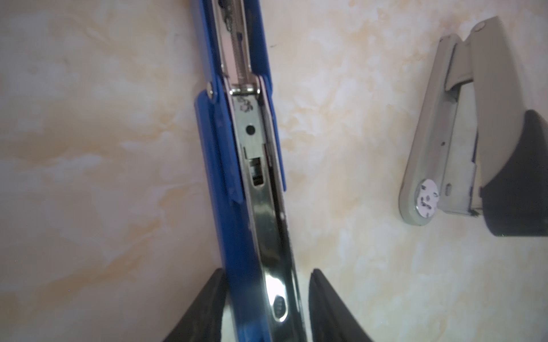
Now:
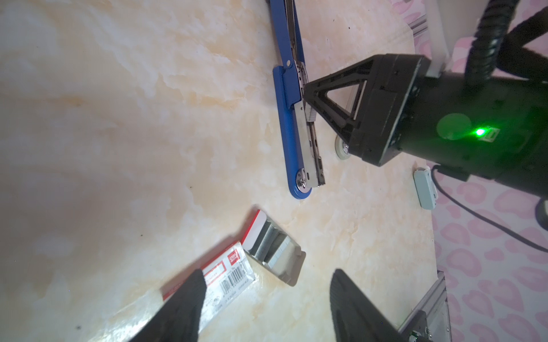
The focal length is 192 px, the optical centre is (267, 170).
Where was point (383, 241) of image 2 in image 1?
[494, 316]
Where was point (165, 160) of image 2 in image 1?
out of view
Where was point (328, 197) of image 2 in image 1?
[386, 311]
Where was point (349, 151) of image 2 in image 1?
moved
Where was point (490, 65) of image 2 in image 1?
moved
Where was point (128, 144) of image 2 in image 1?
out of view
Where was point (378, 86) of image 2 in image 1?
moved
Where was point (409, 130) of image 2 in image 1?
moved
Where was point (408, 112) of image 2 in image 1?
moved
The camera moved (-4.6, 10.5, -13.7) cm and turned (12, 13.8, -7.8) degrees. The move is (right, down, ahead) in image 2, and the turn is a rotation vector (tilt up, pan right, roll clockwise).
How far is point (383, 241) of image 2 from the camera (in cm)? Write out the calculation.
Same point in image 1: (494, 316)
Lens distortion: small, but non-square pixels can throw off triangulation
Depth by eye ≈ 36.9 cm
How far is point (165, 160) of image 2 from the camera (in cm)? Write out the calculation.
Same point in image 1: out of view, so can't triangulate
Depth by eye ≈ 15.5 cm
